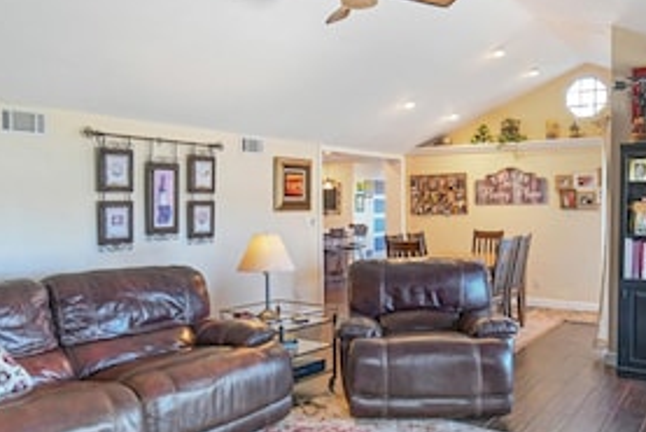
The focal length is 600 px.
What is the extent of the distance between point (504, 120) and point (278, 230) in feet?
11.7

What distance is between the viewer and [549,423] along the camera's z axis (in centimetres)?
374

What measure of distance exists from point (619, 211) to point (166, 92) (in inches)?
149

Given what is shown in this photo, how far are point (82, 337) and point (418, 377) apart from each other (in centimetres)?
204

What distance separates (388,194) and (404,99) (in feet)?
8.08

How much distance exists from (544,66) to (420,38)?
8.35ft

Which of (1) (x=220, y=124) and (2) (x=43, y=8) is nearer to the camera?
(2) (x=43, y=8)

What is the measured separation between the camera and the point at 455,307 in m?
4.54

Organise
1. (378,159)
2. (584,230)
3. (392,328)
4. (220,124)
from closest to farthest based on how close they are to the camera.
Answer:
(392,328) < (220,124) < (584,230) < (378,159)

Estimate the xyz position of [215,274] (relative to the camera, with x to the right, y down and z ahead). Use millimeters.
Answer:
(-1024, 561, 6011)

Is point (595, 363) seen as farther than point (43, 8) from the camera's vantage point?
Yes

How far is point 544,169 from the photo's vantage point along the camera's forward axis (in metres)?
7.71

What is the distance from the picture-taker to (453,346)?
3792 mm

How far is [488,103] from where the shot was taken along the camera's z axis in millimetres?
7955

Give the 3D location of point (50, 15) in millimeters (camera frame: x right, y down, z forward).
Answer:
(-1602, -1196, 3665)

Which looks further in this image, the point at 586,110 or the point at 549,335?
the point at 586,110

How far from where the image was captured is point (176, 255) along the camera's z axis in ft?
18.5

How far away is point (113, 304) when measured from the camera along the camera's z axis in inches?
151

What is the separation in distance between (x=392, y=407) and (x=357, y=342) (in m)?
0.46

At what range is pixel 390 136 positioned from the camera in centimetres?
788

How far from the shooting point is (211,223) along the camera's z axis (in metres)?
5.92

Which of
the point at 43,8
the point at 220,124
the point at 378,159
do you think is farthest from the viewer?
the point at 378,159

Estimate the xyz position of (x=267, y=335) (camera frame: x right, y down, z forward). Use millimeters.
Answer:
(-339, 748, 3885)
